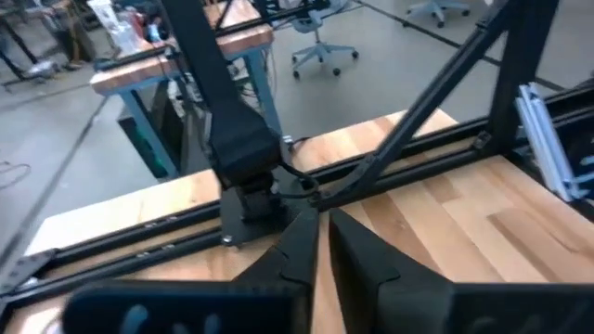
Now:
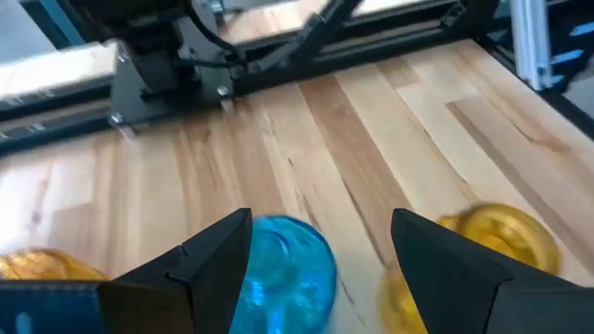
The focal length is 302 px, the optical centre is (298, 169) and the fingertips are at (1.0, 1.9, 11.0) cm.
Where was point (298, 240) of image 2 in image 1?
out of view
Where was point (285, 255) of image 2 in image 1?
out of view
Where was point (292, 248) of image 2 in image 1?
out of view
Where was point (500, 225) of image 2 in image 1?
out of view
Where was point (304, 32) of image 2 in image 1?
[364, 166]
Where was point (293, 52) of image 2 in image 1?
[355, 182]
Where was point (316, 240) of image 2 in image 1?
out of view
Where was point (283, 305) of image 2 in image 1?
out of view
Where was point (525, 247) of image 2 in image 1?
out of view
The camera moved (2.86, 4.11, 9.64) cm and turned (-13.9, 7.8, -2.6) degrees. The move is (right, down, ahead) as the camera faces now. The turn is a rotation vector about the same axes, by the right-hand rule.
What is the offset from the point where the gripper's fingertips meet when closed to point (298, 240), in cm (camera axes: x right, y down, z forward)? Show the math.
In image 1: out of view, so can't triangulate
Depth by eye ≈ 13.2 cm
Right of the camera = (x - centre x) · depth / focal length = (298 - 298) · 13.2 / 302 = 0.0 cm
Down from the camera = (y - centre y) · depth / focal length = (240 - 169) · 13.2 / 302 = 3.1 cm
From the fingertips = (right, down, depth) - fingertips = (0.0, 3.1, 13.2) - (1.0, 1.9, 11.0) = (-1.0, 1.2, 2.2) cm
If I closed now, would that point be between the fingertips? no
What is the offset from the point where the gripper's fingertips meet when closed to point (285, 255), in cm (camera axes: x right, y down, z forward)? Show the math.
In image 1: out of view, so can't triangulate
Depth by eye ≈ 12.7 cm
Right of the camera = (x - centre x) · depth / focal length = (285 - 298) · 12.7 / 302 = -0.5 cm
Down from the camera = (y - centre y) · depth / focal length = (255 - 169) · 12.7 / 302 = 3.6 cm
From the fingertips = (right, down, depth) - fingertips = (-0.5, 3.6, 12.7) - (1.0, 1.9, 11.0) = (-1.5, 1.7, 1.7) cm
If I closed now, would that point be between the fingertips? no
